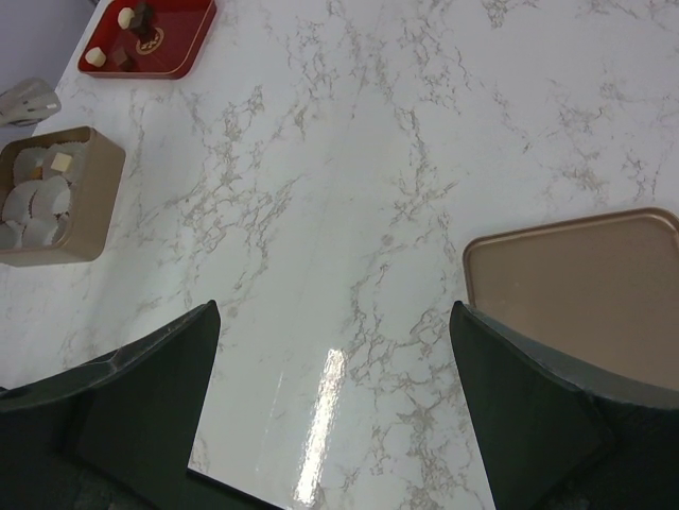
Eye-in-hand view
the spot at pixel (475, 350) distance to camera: 12.3 cm
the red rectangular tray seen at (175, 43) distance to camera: 66.4 cm
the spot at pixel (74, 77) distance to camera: 72.9 cm
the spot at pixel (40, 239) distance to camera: 57.4 cm
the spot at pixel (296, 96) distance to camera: 55.1 cm
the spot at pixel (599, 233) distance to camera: 37.9 cm
